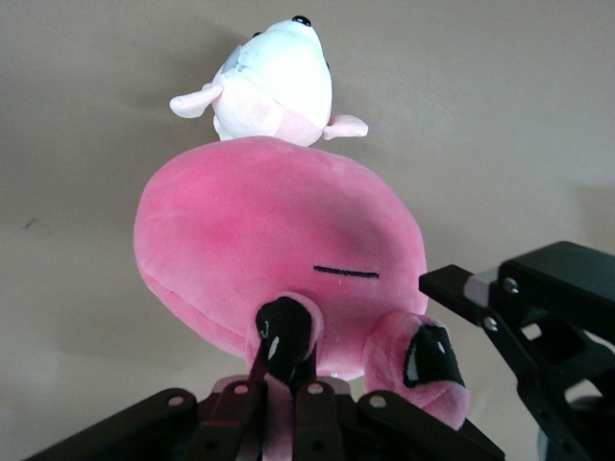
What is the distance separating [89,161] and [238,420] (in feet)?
1.38

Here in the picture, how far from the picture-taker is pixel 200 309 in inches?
7.42

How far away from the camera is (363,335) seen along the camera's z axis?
171mm

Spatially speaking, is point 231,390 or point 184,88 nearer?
point 231,390

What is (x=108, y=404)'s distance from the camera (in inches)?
21.46

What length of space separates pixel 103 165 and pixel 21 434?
1.365ft

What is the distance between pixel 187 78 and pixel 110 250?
0.23 m

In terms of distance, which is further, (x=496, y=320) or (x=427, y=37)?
(x=427, y=37)

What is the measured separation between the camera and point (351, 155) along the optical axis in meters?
0.49

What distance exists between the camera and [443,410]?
0.461ft

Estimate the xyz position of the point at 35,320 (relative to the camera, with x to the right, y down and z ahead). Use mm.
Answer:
(-356, 111, 476)

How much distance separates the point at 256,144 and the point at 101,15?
0.30 m

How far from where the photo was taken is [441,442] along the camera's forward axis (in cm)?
9.3

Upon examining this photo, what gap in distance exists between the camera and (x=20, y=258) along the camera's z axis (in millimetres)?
445

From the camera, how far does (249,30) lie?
413 millimetres

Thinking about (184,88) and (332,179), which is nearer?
(332,179)

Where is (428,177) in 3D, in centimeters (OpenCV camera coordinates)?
(16.7, -8.2, 52.8)

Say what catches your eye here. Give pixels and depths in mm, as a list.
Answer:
- eye stalks (284, 335): 143 mm
